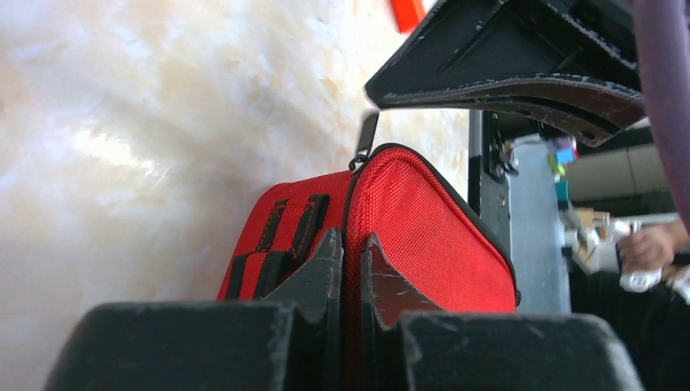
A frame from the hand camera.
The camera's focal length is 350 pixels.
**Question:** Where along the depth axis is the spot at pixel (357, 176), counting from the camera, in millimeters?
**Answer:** 146mm

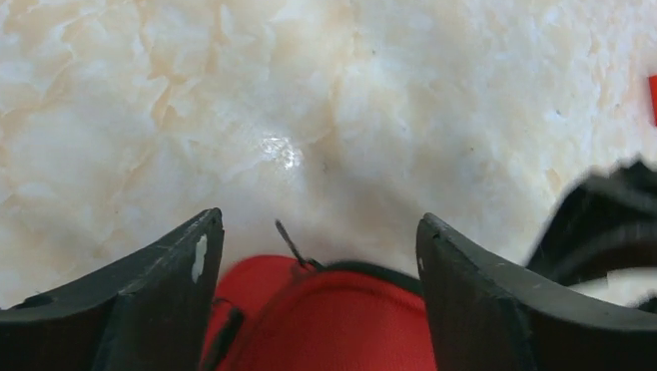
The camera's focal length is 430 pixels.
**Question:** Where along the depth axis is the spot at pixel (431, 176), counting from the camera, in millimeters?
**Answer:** 299mm

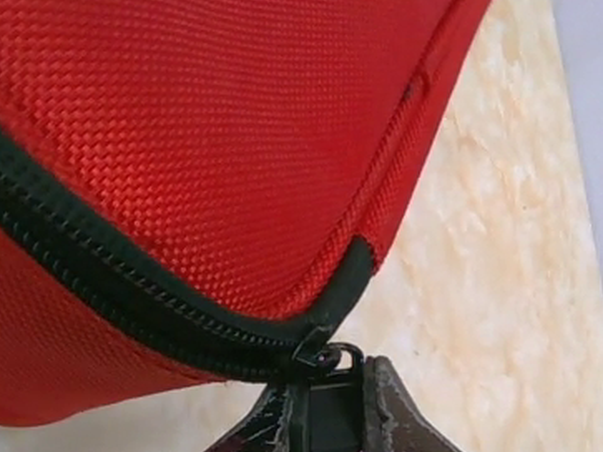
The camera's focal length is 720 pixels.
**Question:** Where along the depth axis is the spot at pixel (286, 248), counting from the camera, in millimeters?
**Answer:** 125mm

